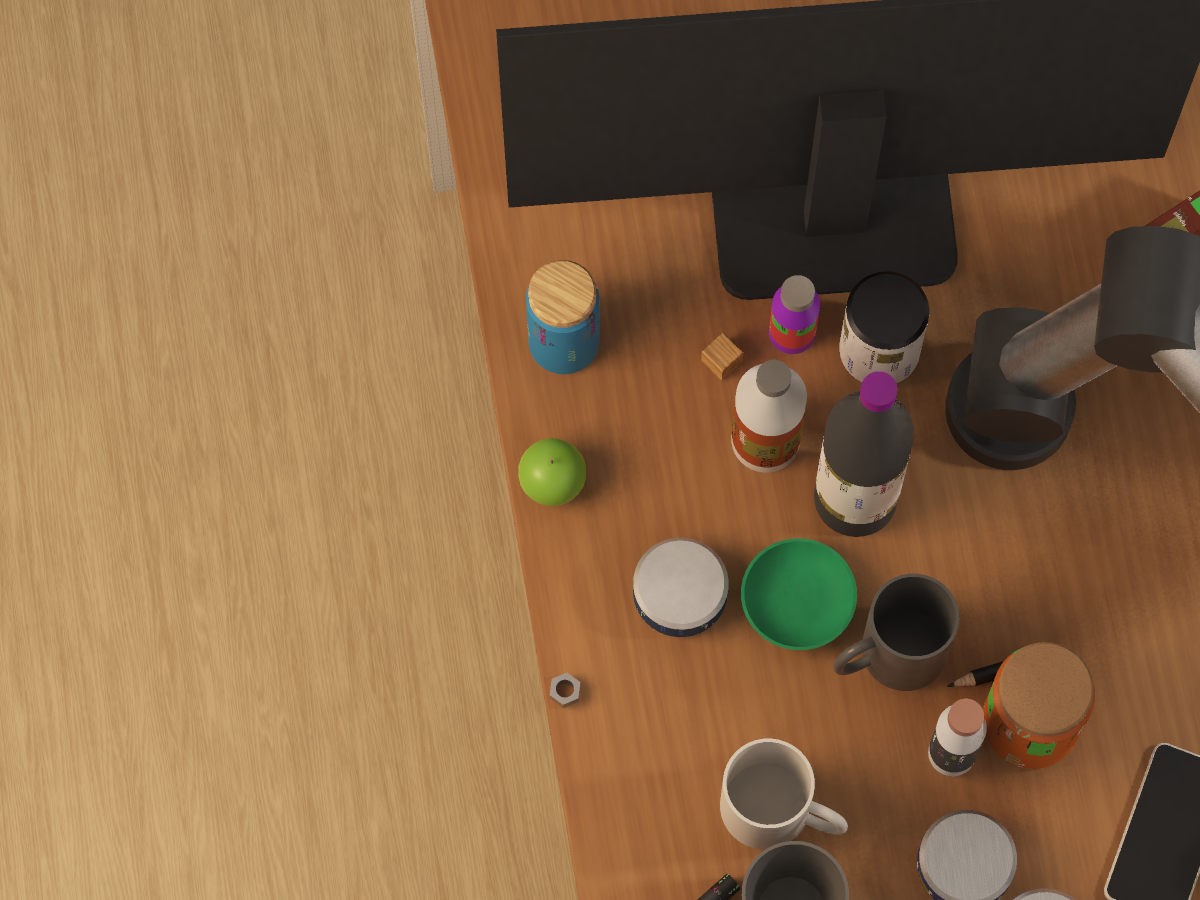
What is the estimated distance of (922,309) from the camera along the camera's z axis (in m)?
3.255

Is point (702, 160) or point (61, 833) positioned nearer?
point (702, 160)

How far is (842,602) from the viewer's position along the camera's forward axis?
3.275m

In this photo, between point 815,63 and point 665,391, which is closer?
point 815,63

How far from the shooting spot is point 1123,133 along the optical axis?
3.277 m

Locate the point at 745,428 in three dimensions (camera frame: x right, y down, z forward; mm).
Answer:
(128, -19, 3232)

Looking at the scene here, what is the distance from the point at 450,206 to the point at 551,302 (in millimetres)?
929

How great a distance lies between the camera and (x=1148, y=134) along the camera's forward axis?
3284mm

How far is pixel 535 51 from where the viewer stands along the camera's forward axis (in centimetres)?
300.6

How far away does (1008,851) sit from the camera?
3179mm

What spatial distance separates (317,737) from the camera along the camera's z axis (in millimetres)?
3948

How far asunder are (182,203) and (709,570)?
3.667 ft

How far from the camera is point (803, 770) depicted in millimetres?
3177

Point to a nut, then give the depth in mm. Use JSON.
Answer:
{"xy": [565, 680], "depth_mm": 3253}

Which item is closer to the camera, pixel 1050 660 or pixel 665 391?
pixel 1050 660

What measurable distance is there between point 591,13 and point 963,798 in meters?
0.825

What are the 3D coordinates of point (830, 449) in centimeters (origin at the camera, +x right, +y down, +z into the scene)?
(19.7, 0.0, 313.4)

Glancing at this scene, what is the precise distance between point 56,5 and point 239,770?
36.65 inches

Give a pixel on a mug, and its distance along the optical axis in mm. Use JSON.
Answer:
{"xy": [905, 634], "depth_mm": 3272}
